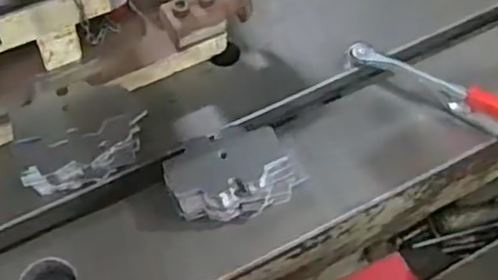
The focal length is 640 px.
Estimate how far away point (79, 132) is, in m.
0.60
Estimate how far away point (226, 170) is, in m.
0.58
